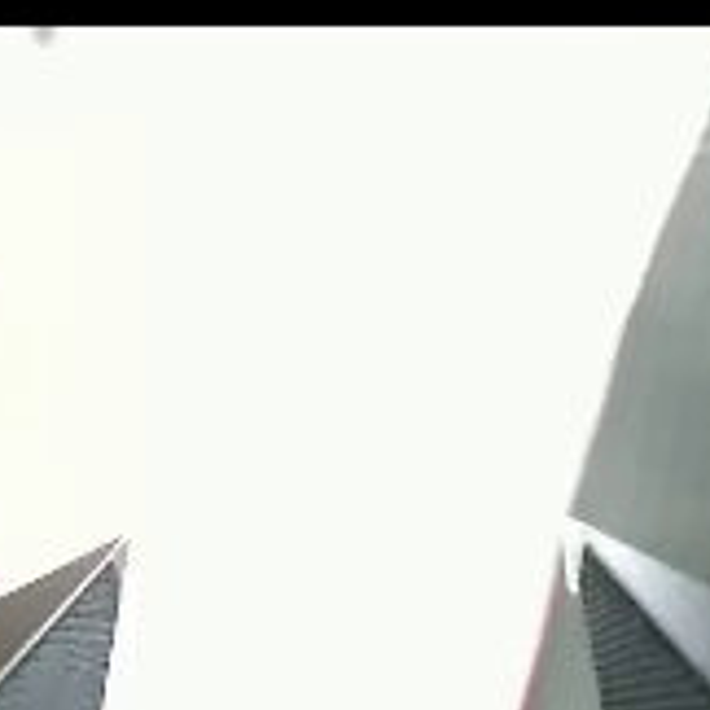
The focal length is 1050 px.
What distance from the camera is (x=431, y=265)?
416 mm

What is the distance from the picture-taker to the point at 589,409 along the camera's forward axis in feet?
1.345

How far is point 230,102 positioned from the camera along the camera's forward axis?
0.422 meters

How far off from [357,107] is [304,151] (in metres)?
0.027

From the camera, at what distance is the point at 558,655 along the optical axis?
40.4 cm

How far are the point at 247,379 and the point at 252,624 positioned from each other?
9.7 cm

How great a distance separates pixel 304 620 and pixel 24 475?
0.413 ft

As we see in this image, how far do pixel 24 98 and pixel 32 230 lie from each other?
2.08 inches

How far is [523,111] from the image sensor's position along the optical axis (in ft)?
1.374

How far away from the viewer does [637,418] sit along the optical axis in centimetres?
40.9

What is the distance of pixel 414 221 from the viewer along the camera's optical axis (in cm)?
41.7

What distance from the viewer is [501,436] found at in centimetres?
41.1

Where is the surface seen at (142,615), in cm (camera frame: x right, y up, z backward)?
(-8.4, -10.3, -41.0)

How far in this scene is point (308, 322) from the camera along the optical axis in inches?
16.38

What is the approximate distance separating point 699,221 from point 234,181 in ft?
0.594

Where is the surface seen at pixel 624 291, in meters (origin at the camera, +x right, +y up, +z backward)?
(0.104, 0.024, -0.413)

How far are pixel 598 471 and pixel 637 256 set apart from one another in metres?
0.085

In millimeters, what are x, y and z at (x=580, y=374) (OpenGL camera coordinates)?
(87, -8, -411)
